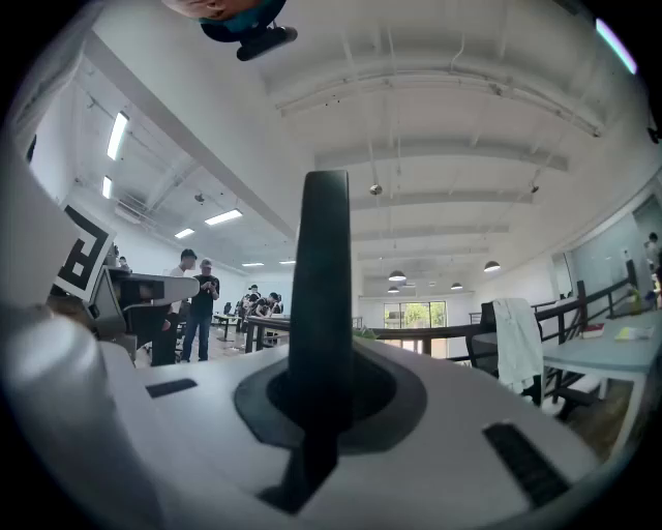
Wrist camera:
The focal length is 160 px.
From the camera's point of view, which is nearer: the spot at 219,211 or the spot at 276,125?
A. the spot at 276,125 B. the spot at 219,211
A. the spot at 276,125

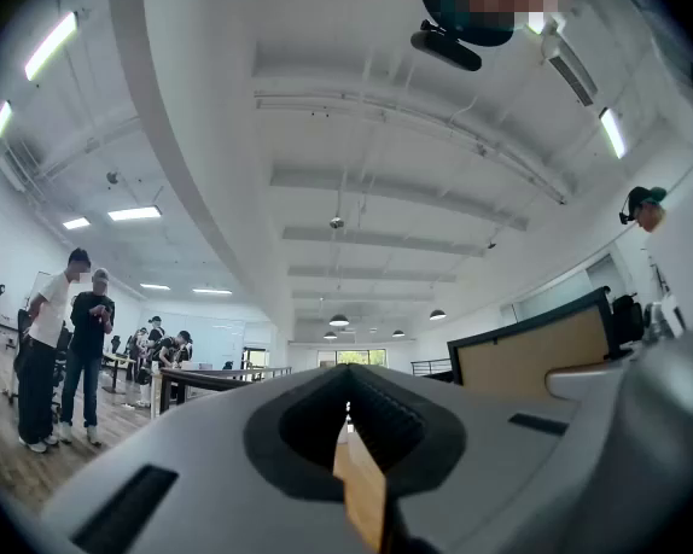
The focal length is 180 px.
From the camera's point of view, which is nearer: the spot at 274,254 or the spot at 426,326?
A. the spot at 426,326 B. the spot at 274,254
B. the spot at 274,254

